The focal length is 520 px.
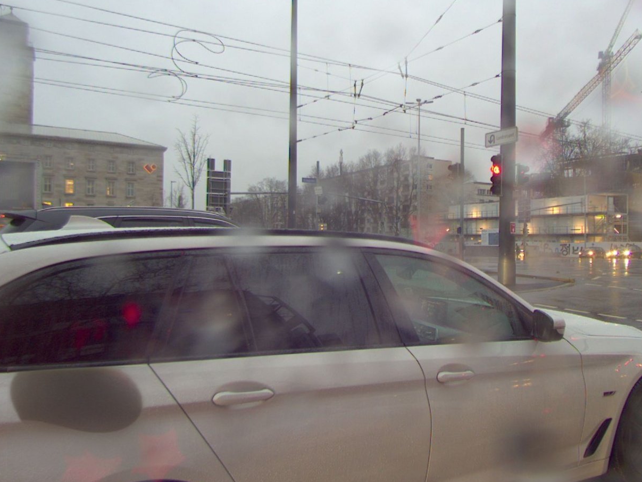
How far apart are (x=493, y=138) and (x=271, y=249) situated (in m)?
13.7

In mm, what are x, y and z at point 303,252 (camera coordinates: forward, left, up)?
(2305, 76, -49)

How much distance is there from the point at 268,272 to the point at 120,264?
0.57 meters

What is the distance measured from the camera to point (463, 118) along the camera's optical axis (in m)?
14.7

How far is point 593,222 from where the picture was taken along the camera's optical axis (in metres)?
73.8

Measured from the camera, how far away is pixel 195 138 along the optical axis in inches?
880

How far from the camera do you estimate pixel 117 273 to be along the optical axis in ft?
6.44

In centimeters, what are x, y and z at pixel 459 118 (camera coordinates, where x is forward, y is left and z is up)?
(1470, -397, 335)

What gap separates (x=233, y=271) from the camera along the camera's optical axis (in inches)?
86.7

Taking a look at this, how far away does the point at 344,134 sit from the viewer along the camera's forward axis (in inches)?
914

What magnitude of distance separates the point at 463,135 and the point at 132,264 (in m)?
14.1

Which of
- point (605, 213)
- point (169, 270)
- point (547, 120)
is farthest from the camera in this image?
point (605, 213)

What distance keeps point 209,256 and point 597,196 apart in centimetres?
8304

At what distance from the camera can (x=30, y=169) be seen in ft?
160

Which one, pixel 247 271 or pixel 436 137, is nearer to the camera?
pixel 247 271

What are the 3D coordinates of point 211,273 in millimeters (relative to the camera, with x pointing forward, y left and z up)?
(2131, 438, -126)

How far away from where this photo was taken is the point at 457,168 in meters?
15.9

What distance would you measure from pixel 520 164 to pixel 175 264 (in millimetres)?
13776

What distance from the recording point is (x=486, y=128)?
14671 mm

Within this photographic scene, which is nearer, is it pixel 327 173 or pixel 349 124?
pixel 349 124

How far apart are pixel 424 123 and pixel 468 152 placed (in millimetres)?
1523

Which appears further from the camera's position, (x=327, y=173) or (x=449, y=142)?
(x=327, y=173)

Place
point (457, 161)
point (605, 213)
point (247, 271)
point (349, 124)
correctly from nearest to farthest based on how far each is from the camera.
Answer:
point (247, 271), point (457, 161), point (349, 124), point (605, 213)
